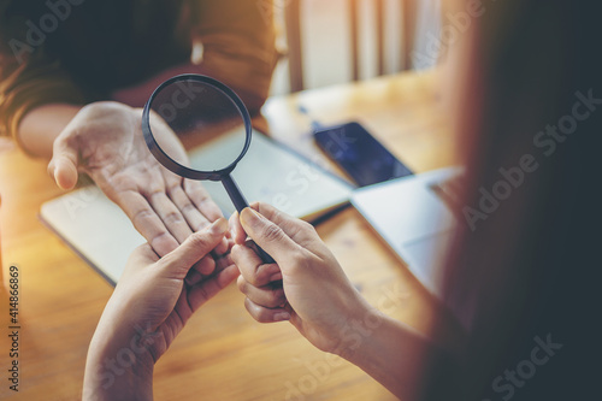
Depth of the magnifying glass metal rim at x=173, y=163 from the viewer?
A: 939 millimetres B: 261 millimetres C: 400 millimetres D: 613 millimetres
D
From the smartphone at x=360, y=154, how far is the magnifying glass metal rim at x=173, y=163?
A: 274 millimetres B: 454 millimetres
A
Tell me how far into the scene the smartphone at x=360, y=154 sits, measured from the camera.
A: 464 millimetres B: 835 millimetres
B
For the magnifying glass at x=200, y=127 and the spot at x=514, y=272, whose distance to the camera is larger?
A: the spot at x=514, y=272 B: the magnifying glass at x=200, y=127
B
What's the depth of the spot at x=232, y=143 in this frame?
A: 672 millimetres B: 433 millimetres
A
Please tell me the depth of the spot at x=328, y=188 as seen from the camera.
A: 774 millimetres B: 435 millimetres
A
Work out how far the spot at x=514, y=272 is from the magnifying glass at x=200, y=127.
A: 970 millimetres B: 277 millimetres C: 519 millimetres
B
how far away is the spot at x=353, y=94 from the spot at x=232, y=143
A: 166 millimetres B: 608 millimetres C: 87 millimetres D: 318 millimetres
D
